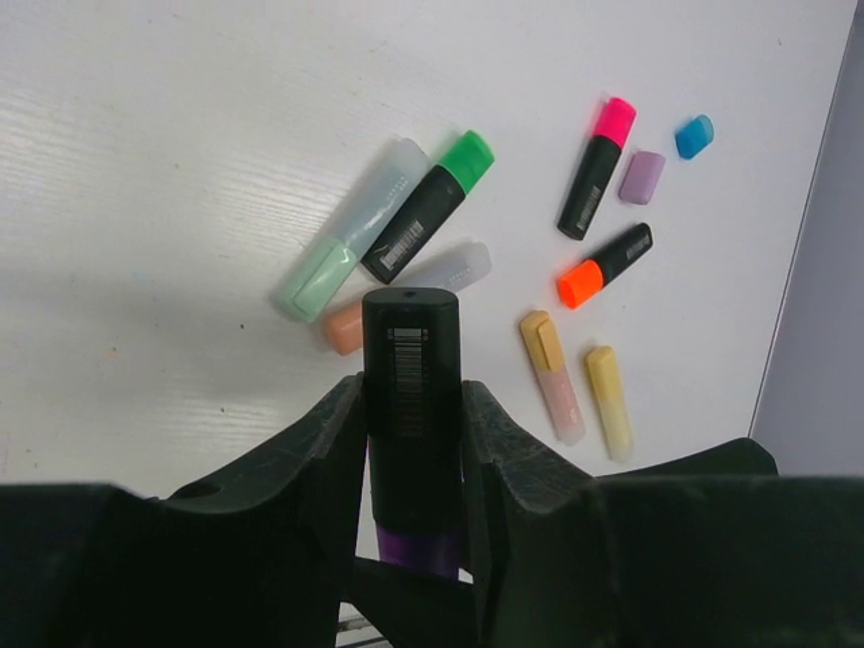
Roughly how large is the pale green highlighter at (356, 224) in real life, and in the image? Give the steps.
Actual span ≈ 12.2 cm
Edge pixels: (289, 313), (416, 145)
Apparent span = sqrt((416 - 289)^2 + (313 - 145)^2) = 211 px
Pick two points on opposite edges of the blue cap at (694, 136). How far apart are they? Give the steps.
Actual span ≈ 3.6 cm
Edge pixels: (678, 150), (711, 123)
Apparent span = sqrt((711 - 678)^2 + (150 - 123)^2) = 43 px
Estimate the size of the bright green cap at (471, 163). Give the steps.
Actual span ≈ 2.5 cm
Edge pixels: (453, 145), (483, 175)
Apparent span = sqrt((483 - 453)^2 + (175 - 145)^2) = 42 px
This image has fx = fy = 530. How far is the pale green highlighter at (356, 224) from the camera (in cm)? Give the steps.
Distance = focal length * actual span / apparent span = 530 * 12.2 / 211 = 30.6 cm
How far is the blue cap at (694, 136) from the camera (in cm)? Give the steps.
Distance = focal length * actual span / apparent span = 530 * 3.6 / 43 = 44.4 cm
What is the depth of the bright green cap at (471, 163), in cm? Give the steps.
Distance = focal length * actual span / apparent span = 530 * 2.5 / 42 = 31.5 cm
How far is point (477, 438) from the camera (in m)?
0.098
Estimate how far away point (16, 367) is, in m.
0.221
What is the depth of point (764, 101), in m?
0.510
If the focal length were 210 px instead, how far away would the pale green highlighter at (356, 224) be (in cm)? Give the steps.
Distance = focal length * actual span / apparent span = 210 * 12.2 / 211 = 12.1 cm
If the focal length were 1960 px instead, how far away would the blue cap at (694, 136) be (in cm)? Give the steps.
Distance = focal length * actual span / apparent span = 1960 * 3.6 / 43 = 164.1 cm
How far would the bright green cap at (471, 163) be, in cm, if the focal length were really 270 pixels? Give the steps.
Distance = focal length * actual span / apparent span = 270 * 2.5 / 42 = 16.1 cm
